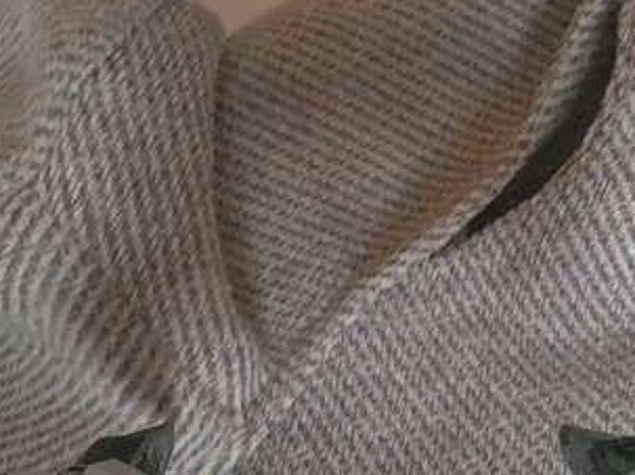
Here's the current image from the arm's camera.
Looking at this photo, what's the depth of the surface at column 145, row 291?
(a) 11.2 cm (b) 23.4 cm
-> b
Work out how far the surface at column 415, row 327 is from the camera's viewpoint.
(a) 136.9 cm (b) 80.2 cm (c) 27.5 cm (d) 46.9 cm
-> c
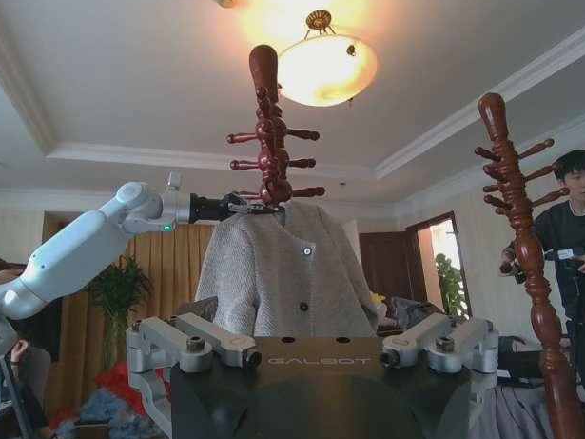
Looking at this photo, what's the depth of the turned red-brown wooden coat stand @ column 267, row 131?
(a) 17.0 cm (b) 55.5 cm (c) 30.7 cm (d) 100.3 cm
-> d
Work out how far the surface at column 367, row 252 is from the camera's viewpoint.
(a) 84.3 cm (b) 282.8 cm (c) 154.4 cm (d) 518.0 cm
-> d
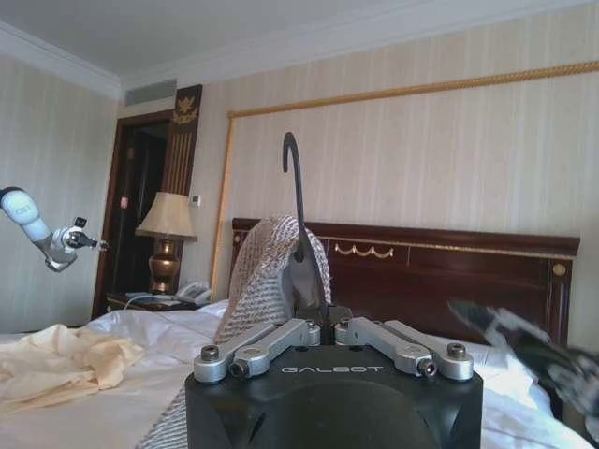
Looking at this photo, what's the depth of the surface at column 48, row 295?
(a) 320.5 cm (b) 160.9 cm (c) 1272.0 cm (d) 638.5 cm
-> a
Work out how far the surface at column 275, row 80 is from the camera's viewpoint.
(a) 131.6 cm (b) 513.7 cm (c) 260.0 cm (d) 66.6 cm
-> c
